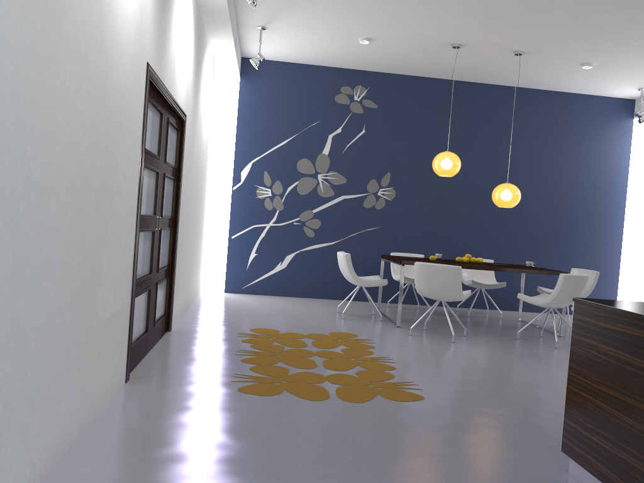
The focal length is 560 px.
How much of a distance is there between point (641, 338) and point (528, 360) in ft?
10.4

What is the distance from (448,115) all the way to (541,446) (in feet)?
20.9

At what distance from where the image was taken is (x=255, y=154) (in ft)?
27.2

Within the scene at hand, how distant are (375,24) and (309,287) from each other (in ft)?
12.7

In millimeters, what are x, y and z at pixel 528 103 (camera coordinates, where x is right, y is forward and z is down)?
(3225, 8706, -2155)

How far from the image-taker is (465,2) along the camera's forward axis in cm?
570

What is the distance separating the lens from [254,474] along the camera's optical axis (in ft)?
8.01

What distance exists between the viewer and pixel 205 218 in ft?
25.4

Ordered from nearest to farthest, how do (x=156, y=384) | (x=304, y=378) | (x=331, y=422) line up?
(x=331, y=422) < (x=156, y=384) < (x=304, y=378)

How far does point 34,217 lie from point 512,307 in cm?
800

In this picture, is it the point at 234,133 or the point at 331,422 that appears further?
the point at 234,133

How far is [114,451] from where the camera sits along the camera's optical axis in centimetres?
257

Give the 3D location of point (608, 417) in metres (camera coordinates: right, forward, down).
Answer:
(1.24, 2.41, 0.76)

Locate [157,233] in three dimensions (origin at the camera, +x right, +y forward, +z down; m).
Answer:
(-1.31, 4.43, -0.06)

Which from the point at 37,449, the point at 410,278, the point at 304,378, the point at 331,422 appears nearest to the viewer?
the point at 37,449

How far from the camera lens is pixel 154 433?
2818mm

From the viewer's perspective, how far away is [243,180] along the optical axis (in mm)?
8292

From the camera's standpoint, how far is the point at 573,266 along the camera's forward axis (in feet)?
29.1

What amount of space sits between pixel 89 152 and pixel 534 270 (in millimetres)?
5478

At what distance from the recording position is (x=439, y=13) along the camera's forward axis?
6.04 metres

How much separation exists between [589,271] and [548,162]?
7.19 ft

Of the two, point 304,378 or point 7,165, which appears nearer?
point 7,165

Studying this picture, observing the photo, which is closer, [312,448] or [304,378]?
[312,448]
